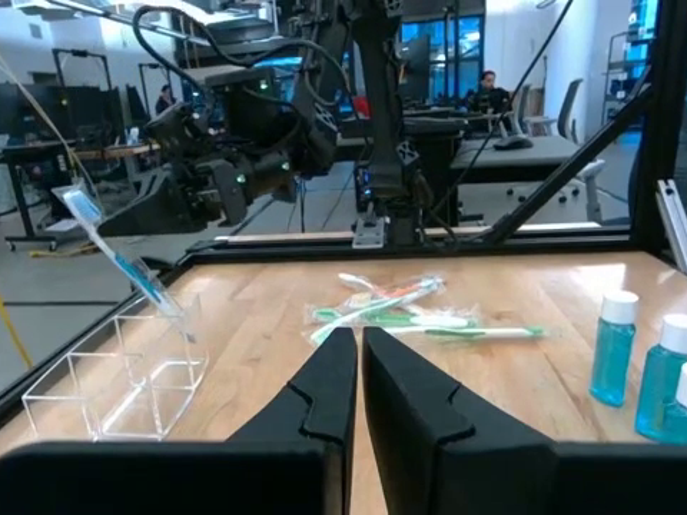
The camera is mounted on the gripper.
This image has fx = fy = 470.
What's the depth of the spot at pixel (83, 142) in this frame?
(A) 14006 mm
(B) 5991 mm
(C) 9160 mm
(D) 3918 mm
D
How much further from the lens than the spot at pixel (202, 130) is the spot at pixel (95, 133)?
(A) 940 mm
(B) 3588 mm
(C) 481 mm
(D) 1837 mm
B
The spot at pixel (414, 255) and the spot at pixel (481, 311): which one is nearer to the camera?
(A) the spot at pixel (481, 311)
(B) the spot at pixel (414, 255)
A
What's the camera depth reading for the spot at pixel (437, 441)?
(A) 133 mm
(B) 60 mm
(C) 197 mm
(D) 89 mm
B
Along the viewing direction, how far away is the spot at pixel (302, 379)?
(A) 76 mm
(B) 47 mm
A
how far is the spot at pixel (414, 255) from the spot at pixel (481, 311) in real life
(A) 209 mm
(B) 122 mm
(C) 358 mm
(D) 614 mm
A
